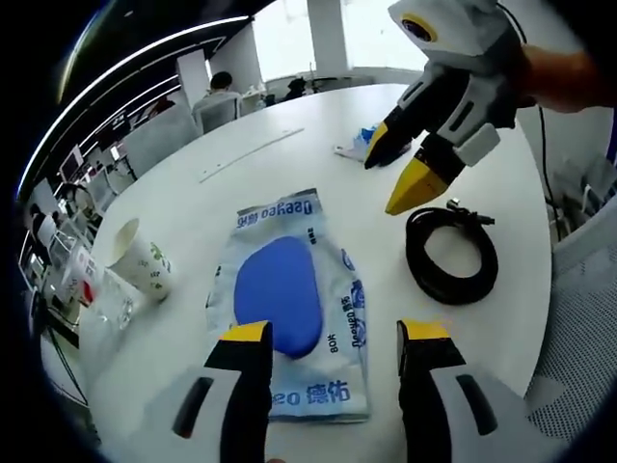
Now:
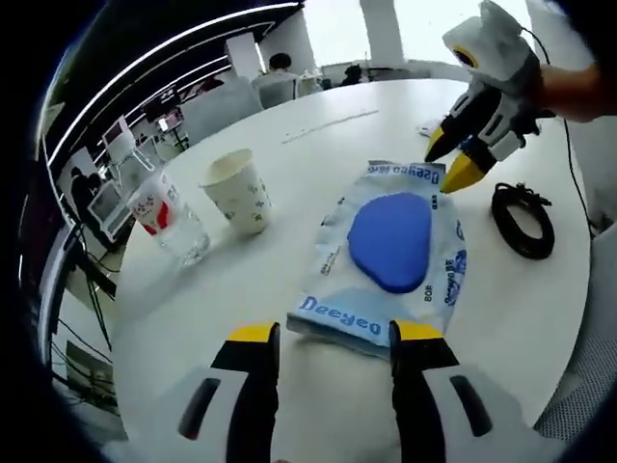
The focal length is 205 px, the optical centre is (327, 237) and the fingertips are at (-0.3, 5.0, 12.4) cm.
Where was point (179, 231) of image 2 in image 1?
[105, 299]
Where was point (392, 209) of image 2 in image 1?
[270, 261]
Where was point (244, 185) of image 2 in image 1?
[135, 261]
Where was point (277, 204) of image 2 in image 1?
[177, 265]
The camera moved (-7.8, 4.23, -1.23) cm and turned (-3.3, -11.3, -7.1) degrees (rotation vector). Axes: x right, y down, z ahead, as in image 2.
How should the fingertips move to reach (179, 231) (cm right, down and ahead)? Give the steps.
Same point in image 1: (105, 299)
Lens distortion: too large to triangulate
Depth ≈ 18.1 cm
Right of the camera ≈ -16.2 cm
Down from the camera ≈ -0.8 cm
Offset = (right, down, depth) − fingertips = (-16.2, -0.8, 18.1) − (-0.3, 5.0, 12.4) = (-15.9, -5.8, 5.7) cm
Is that point where the fingertips would close? no
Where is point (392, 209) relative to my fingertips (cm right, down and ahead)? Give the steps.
Same point in image 1: (270, 261)
Lens distortion: small
Corrected for the turn = (270, 261) rotated by (3.3, 11.3, 7.1) degrees = (310, 244)
Parallax in x = 310 − 392 = -82 px
Pixels from centre = 310 − 327 = -17 px
Depth = (focal length × move right − pixels from centre × move ahead) / parallax = (205 × (-7.8) − (-17) × (-1.23)) / (-82) = (-1599 − 20.91) / (-82) = -1619.91 / (-82) = 19.8 cm
Right of the camera ≈ 6.6 cm
Down from the camera ≈ -2.8 cm
Offset = (right, down, depth) − fingertips = (6.6, -2.8, 19.8) − (-0.3, 5.0, 12.4) = (6.9, -7.8, 7.4) cm
Is that point where the fingertips would close? no
